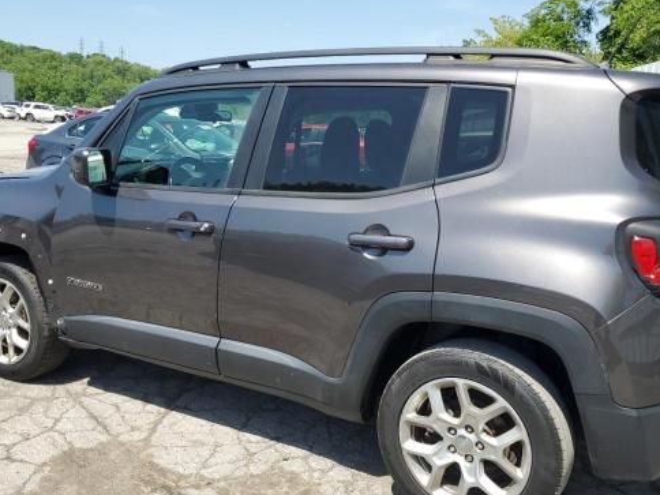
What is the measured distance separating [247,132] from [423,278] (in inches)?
47.5

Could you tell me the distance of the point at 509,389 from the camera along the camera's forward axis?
2440 millimetres

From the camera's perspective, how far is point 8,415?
3.61 metres

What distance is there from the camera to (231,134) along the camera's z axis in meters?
3.35

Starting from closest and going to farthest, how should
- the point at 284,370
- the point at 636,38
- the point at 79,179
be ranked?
the point at 284,370 < the point at 79,179 < the point at 636,38

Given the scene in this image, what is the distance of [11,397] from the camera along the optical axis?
3834 millimetres

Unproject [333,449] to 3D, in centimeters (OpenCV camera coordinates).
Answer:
(2, 104, 337)

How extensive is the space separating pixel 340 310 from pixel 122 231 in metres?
1.35

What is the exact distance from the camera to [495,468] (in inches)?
104

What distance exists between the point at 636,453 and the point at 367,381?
1050 millimetres

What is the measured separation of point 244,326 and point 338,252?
65cm

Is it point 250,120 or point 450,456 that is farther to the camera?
point 250,120

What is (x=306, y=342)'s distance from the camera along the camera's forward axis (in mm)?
2937

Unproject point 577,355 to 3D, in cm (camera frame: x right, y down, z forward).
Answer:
(87, 38, 233)

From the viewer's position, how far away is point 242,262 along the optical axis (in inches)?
120

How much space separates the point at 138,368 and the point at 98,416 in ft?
2.38

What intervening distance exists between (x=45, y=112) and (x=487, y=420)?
61.6 meters

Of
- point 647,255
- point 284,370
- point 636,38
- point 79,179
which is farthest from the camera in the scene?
point 636,38

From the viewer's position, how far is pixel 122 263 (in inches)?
137

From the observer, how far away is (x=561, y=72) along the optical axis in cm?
256

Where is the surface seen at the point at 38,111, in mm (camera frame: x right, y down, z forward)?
(-24995, -11685, 57422)

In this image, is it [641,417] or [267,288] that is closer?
[641,417]

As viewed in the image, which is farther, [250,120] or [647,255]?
[250,120]
